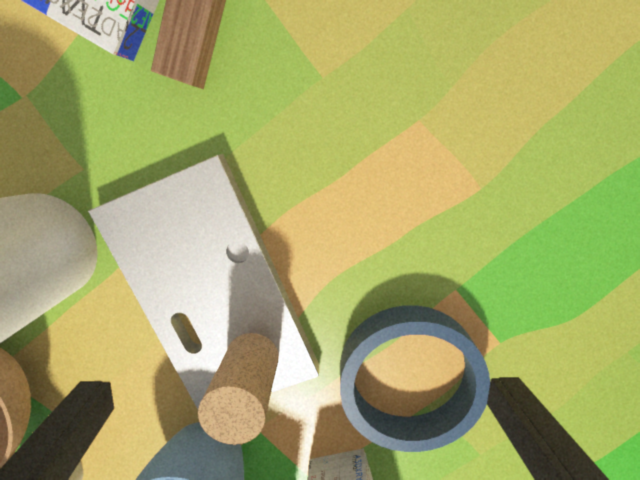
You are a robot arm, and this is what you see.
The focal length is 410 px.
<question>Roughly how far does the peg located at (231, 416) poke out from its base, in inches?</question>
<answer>roughly 2 inches</answer>
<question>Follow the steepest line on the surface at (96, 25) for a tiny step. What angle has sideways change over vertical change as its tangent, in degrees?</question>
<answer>roughly 90°</answer>
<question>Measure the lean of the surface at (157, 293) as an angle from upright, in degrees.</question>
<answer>roughly 90°</answer>
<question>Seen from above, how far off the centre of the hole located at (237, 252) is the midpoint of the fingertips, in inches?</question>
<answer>roughly 2 inches</answer>
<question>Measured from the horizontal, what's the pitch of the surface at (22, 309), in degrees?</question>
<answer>roughly 88°</answer>
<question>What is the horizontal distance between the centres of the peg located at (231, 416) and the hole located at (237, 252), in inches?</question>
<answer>roughly 3 inches</answer>
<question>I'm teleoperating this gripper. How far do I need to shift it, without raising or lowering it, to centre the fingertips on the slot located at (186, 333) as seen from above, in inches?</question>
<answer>roughly 4 inches</answer>
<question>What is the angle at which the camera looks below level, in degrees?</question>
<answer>roughly 75°</answer>
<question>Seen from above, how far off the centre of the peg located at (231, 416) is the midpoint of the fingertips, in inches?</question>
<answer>roughly 3 inches</answer>
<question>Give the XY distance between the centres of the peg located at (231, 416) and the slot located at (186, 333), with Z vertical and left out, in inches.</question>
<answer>roughly 2 inches</answer>
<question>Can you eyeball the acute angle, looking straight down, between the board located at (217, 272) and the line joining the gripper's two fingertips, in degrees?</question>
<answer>roughly 67°</answer>
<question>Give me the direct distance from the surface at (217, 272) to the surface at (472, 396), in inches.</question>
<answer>roughly 7 inches</answer>
